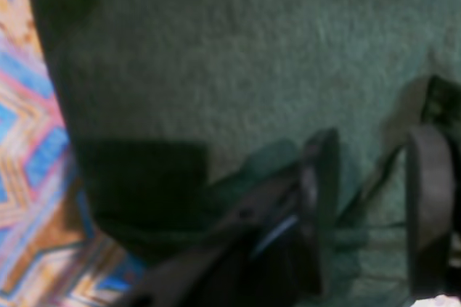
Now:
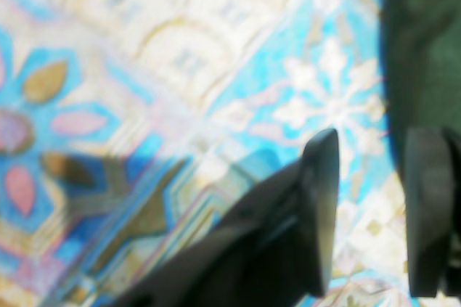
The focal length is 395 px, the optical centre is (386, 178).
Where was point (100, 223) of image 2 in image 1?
[4, 238]
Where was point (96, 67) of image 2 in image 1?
out of view
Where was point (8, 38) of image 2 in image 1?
out of view
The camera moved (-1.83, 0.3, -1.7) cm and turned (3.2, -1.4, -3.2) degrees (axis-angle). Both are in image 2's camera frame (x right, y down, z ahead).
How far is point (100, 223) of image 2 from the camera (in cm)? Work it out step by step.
In image 1: (4, 238)
Lens distortion: too large to triangulate
Depth by eye ≈ 15.6 cm
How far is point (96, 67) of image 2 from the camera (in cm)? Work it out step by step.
In image 1: out of view, so can't triangulate
Depth by eye ≈ 14.9 cm
